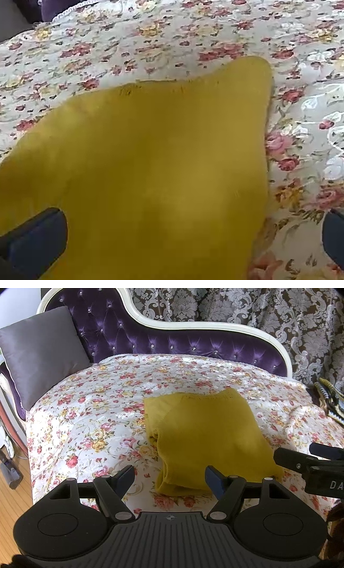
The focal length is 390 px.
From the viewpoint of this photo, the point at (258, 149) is 24.5 centimetres away.
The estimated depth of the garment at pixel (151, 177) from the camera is 25.1 centimetres.
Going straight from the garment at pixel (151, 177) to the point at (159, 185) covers 1.0 centimetres.
